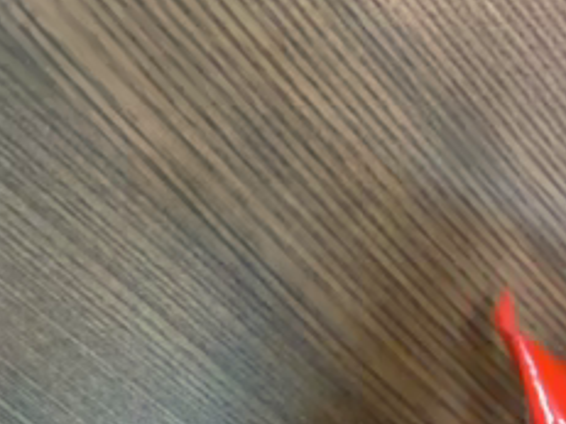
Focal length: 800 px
Along the viewing direction, how far away is the point at (219, 89)? No need to be exact. Reply in plain English.
It's roughly 0.17 meters from the lens.
In terms of distance from the camera, does the point at (339, 410) exceed the point at (150, 113)? (yes/no)
Yes.
distance from camera to the point at (334, 177)? No need to be exact. Reply in plain English.
The camera is 0.18 meters from the point at (334, 177).
Give the depth of the point at (113, 295) relative to the camera. No need to be exact. Reply in plain English.
About 0.17 meters.
